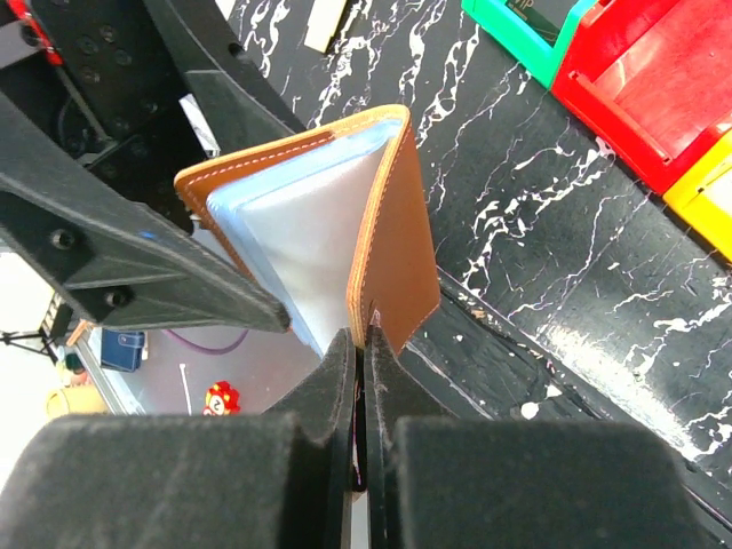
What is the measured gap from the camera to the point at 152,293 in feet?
0.550

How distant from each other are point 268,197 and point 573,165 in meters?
0.322

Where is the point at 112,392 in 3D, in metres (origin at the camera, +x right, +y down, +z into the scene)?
(-0.472, 0.211, 0.826)

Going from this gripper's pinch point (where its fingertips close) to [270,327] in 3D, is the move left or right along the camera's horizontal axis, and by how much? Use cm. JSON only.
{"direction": "left", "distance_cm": 3.0}

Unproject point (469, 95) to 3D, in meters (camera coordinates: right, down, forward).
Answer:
(0.100, -0.178, 0.432)

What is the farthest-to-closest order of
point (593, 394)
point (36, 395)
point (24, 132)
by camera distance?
point (36, 395) → point (593, 394) → point (24, 132)

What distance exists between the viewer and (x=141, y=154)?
6.98 inches

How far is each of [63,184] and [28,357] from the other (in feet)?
10.049

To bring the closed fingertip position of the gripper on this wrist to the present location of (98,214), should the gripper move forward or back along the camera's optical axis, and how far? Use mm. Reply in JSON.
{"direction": "back", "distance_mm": 18}

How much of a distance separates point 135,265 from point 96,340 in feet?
2.735

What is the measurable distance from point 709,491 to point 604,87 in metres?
0.321

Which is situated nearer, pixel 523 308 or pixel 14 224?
pixel 14 224

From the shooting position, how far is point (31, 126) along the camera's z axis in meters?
0.128

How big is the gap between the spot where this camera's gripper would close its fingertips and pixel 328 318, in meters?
0.021

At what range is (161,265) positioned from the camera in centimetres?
14.6

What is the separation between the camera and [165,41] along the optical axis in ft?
0.554

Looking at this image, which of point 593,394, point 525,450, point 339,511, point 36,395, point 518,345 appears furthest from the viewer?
point 36,395

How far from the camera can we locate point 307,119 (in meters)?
0.551

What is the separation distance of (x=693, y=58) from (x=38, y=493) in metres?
0.439

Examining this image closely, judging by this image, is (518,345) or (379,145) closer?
(379,145)

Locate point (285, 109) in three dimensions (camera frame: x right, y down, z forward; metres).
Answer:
(-0.032, -0.067, 0.176)

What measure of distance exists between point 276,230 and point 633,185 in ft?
1.064

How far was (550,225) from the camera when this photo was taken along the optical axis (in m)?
0.391

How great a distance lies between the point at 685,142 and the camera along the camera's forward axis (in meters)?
0.332

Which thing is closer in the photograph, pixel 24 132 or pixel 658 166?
pixel 24 132

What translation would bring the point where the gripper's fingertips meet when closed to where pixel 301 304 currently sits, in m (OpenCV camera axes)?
(-0.022, -0.010, 0.013)

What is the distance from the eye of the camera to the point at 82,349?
893mm
